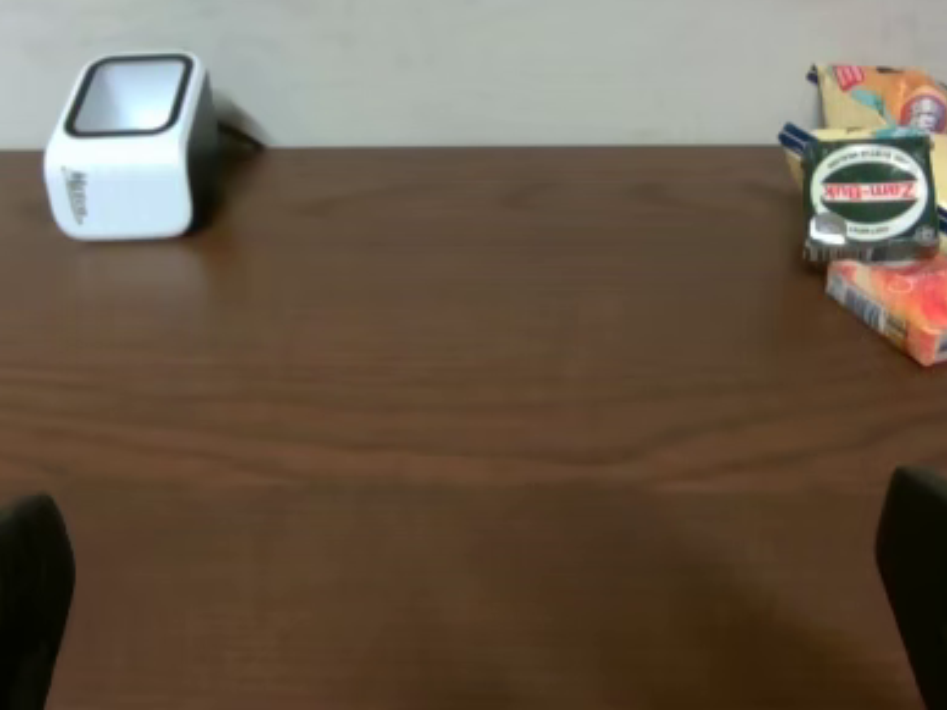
Where does the dark green packet located at 870,198 sit laterally compared with the fingertips?
About 214 mm right.

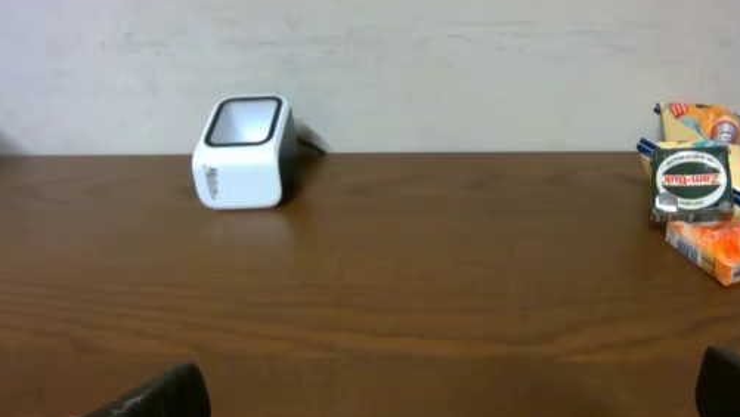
Where does the dark green packet located at 691,185 sit laterally compared with the fingertips?
About 213 mm right.

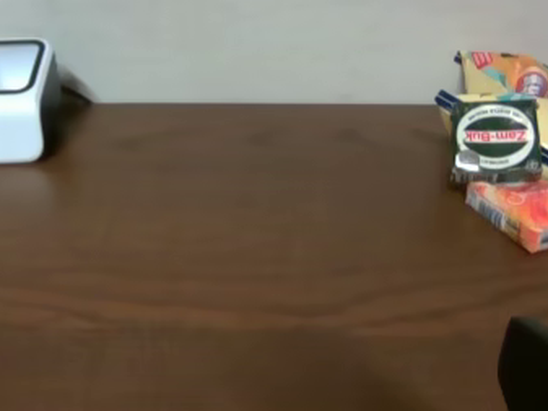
Where does the dark green packet located at 496,153 sit laterally compared with the fingertips?
About 215 mm right.

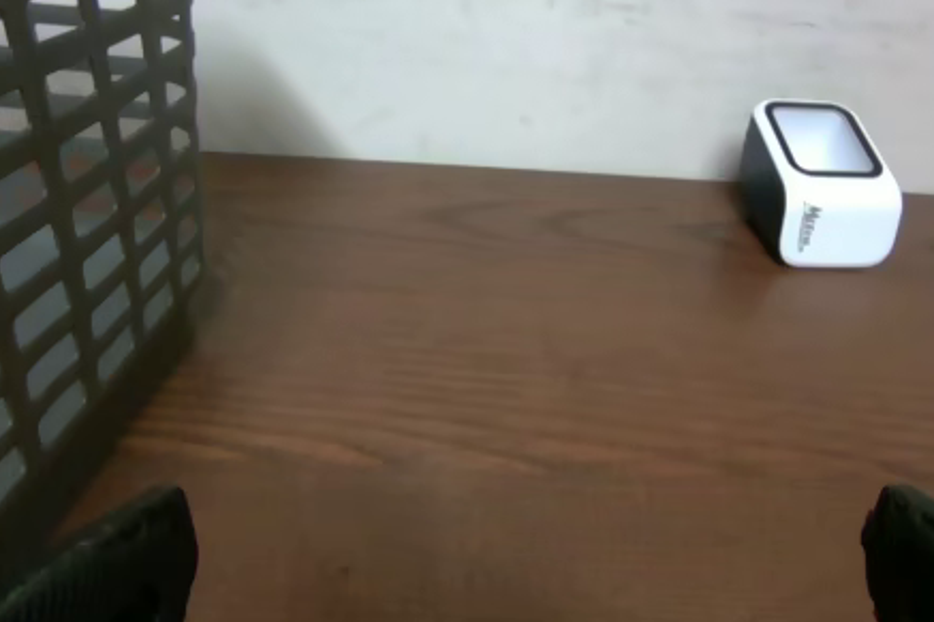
Where does the basket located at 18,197 sit laterally compared with the fingertips?
About 166 mm left.

